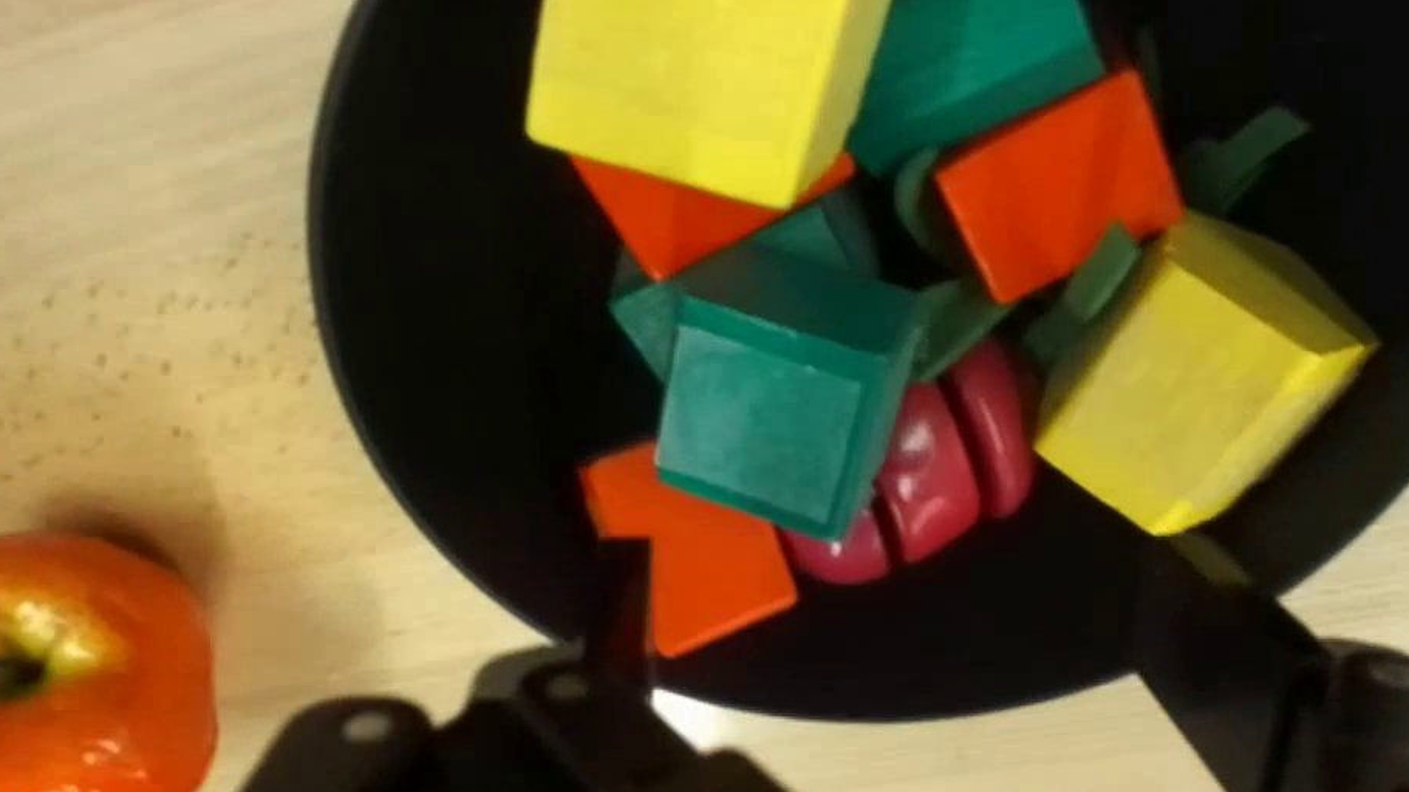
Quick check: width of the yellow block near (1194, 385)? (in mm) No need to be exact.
48
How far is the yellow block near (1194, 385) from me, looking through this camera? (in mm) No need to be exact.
170
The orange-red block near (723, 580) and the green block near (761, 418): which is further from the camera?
orange-red block
